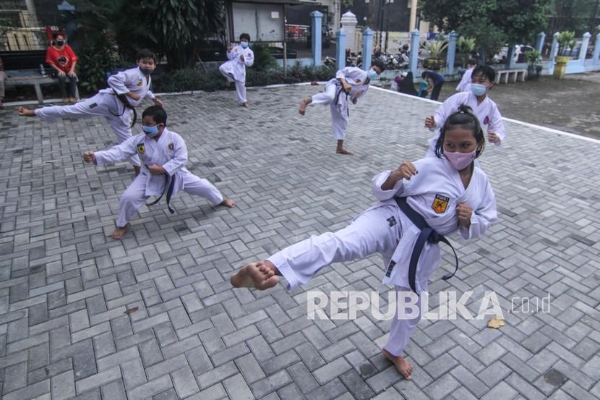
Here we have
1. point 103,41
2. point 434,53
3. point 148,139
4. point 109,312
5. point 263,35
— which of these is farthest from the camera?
point 434,53

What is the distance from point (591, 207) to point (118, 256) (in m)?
5.78

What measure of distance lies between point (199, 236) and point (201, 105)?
6.99 metres

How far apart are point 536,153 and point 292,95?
691 centimetres

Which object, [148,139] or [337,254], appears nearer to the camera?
[337,254]

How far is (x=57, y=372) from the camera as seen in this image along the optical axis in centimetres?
269

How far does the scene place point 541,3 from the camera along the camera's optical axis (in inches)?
691

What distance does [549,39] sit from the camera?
29.0 meters

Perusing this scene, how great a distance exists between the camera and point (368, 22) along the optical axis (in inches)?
1220

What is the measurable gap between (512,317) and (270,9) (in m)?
12.6

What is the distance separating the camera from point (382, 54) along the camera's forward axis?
62.8ft

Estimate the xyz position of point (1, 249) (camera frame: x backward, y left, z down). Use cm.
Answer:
(-411, 305, 50)

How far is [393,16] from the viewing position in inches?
1336

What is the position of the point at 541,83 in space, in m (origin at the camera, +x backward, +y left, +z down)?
(-19.62, -11.84, -5.70)

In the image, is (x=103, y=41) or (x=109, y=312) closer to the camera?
(x=109, y=312)

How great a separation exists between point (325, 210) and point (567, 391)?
3.01 metres

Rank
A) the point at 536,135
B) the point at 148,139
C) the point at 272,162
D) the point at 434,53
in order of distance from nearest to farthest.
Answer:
the point at 148,139
the point at 272,162
the point at 536,135
the point at 434,53

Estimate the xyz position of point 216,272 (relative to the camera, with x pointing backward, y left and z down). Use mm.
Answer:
(-3787, 789, 683)

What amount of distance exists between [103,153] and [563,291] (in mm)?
4735

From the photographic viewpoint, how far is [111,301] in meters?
3.38

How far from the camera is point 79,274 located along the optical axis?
3711 millimetres

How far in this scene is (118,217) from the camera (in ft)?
14.3

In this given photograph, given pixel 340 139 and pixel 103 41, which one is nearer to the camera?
pixel 340 139
